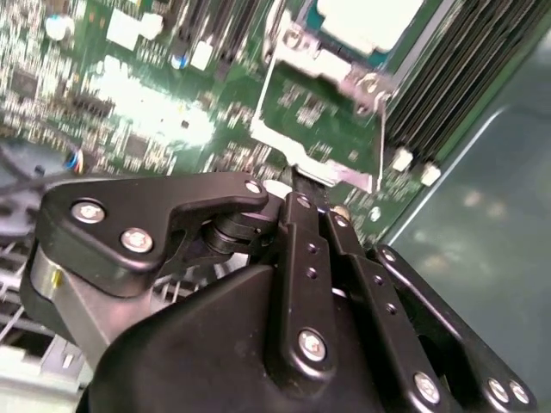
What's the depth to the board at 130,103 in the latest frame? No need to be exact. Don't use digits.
one hundred seventy-five millimetres
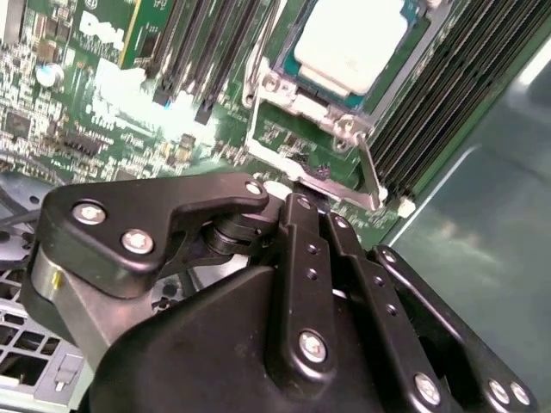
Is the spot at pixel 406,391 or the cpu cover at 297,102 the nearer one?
the spot at pixel 406,391
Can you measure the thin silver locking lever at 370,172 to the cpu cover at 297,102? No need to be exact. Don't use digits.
fifty-five millimetres
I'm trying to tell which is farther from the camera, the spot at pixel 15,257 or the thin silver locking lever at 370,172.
the spot at pixel 15,257
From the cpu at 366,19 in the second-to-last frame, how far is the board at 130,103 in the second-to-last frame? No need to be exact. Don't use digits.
one hundred twenty-two millimetres
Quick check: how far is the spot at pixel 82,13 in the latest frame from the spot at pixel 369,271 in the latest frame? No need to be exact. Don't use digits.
one hundred sixty-five millimetres
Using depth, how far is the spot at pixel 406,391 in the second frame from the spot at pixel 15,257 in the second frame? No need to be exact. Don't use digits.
two hundred forty-five millimetres
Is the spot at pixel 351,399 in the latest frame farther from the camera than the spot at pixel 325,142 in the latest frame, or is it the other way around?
the spot at pixel 325,142 in the latest frame
